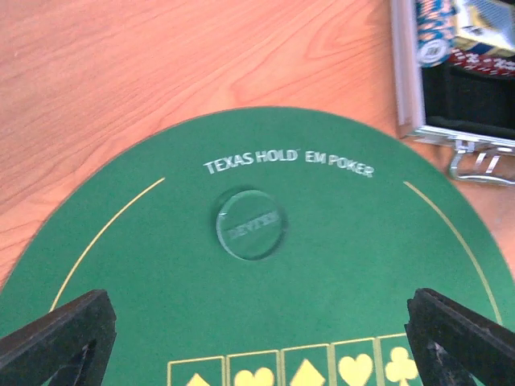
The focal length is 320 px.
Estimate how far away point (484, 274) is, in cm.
32.1
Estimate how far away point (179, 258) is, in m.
0.256
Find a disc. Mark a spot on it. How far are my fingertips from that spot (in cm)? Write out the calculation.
Where the fingertips would meet: pixel (259, 309), depth ≈ 9.5 cm
Disc: pixel (260, 243), depth ≈ 27.2 cm
Ahead = object depth - fingertip depth = 27.2 - 9.5 = 17.7 cm
Right of the fingertips ≈ 0.3 cm
Down from the fingertips ≈ 0.8 cm
Distance = sqrt(ahead^2 + right^2 + down^2) = sqrt(17.7^2 + 0.3^2 + 0.8^2) = 17.7 cm
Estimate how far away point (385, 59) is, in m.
0.349
